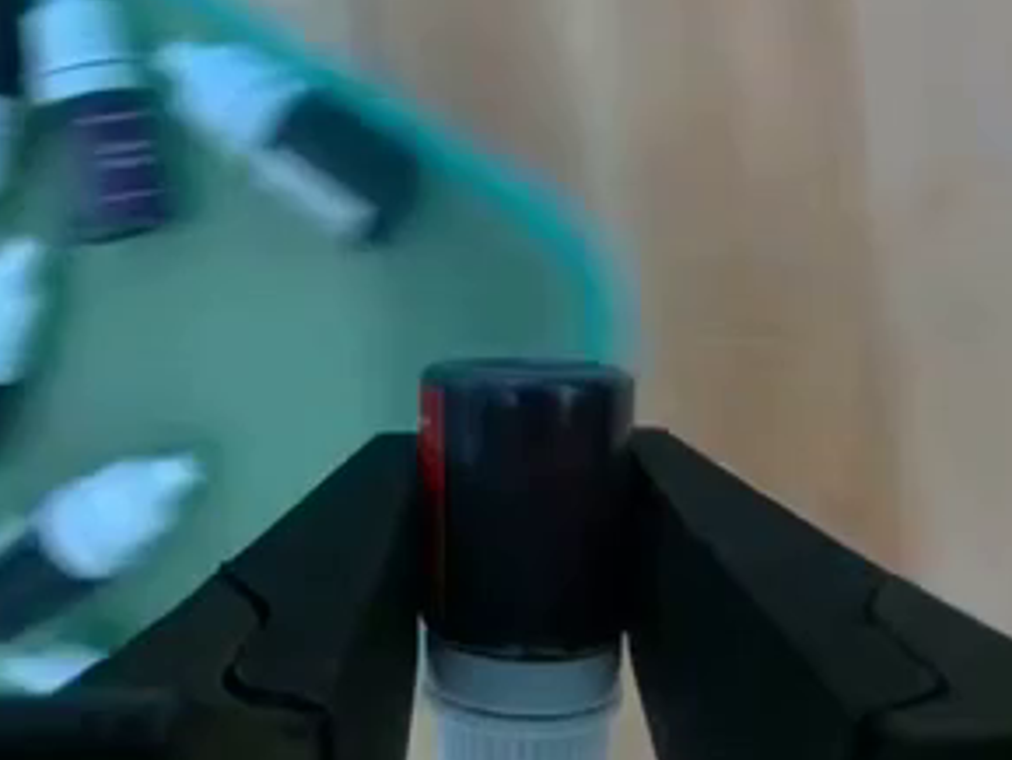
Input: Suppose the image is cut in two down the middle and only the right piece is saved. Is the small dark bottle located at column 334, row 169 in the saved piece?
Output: No.
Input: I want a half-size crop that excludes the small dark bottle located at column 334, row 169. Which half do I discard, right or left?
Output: Left.
